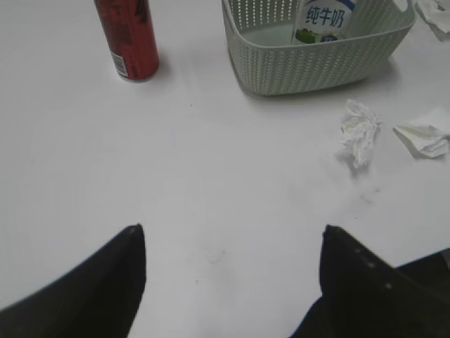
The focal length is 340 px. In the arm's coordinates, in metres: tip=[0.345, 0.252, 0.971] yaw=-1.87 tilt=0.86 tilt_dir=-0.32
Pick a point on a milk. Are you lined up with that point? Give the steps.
Milk: at (323, 17)
Spot straight below the gripper: (221, 313)
Gap right in the image ≈ 0.122 m
Gap up in the image ≈ 0.338 m
Image right, in the arm's axes = (cos(yaw), sin(yaw)) = (cos(-1.87), sin(-1.87)) = (-0.295, -0.956)
Image up, in the arm's axes = (-sin(yaw), cos(yaw)) = (0.956, -0.295)
Move = gap right · image right + gap up · image up = 0.122 · (-0.295, -0.956) + 0.338 · (0.956, -0.295) = (0.287, -0.216) m
New position = tip + move = (0.345, 0.252) + (0.287, -0.216) = (0.632, 0.036) m
Length of the move = √(0.287² + (-0.216)²) = 0.359 m
Lined up (within 0.02 m)? 0.359 ≥ 0.02, so no
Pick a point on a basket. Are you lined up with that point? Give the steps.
Basket: at (316, 60)
Spot straight below the gripper: (221, 313)
Gap right in the image ≈ 0.099 m
Gap up in the image ≈ 0.250 m
Image right, in the arm's axes = (cos(yaw), sin(yaw)) = (cos(-1.87), sin(-1.87)) = (-0.295, -0.956)
Image up, in the arm's axes = (-sin(yaw), cos(yaw)) = (0.956, -0.295)
Move = gap right · image right + gap up · image up = 0.099 · (-0.295, -0.956) + 0.250 · (0.956, -0.295) = (0.210, -0.168) m
New position = tip + move = (0.345, 0.252) + (0.210, -0.168) = (0.555, 0.084) m
Length of the move = √(0.210² + (-0.168)²) = 0.269 m
Lined up (within 0.02 m)? 0.269 ≥ 0.02, so no
